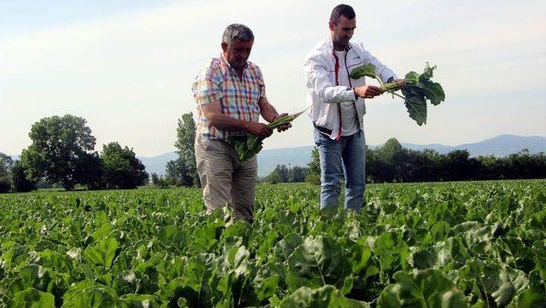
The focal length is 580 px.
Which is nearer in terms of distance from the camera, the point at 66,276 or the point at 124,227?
the point at 66,276

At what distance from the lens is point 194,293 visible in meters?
1.92

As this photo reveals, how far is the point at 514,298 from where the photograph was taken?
1.52 meters

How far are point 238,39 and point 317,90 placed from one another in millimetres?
939

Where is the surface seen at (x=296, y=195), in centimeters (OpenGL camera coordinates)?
(66, -118, -1623)

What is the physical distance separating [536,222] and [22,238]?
4.47 meters

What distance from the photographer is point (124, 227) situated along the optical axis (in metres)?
5.07

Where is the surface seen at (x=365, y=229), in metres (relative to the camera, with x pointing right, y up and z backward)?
(0.54, -0.44, -3.34)

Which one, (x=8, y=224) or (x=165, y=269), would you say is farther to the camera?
(x=8, y=224)

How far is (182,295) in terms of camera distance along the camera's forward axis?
6.29 ft

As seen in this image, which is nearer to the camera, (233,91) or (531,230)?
(531,230)

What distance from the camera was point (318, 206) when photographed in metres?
8.32

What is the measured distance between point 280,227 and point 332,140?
253 cm

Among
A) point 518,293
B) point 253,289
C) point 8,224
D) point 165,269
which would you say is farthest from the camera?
point 8,224

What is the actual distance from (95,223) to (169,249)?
287cm

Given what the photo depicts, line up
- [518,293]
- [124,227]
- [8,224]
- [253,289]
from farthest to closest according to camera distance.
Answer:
[8,224], [124,227], [253,289], [518,293]

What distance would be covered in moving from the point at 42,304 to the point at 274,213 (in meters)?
3.63

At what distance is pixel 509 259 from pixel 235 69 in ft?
11.7

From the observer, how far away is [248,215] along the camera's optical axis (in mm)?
6016

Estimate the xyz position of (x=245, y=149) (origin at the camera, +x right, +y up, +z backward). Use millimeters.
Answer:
(-258, 40, -5367)

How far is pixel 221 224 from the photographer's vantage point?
3537mm

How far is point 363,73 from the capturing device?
5707mm

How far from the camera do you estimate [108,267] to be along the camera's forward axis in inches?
112
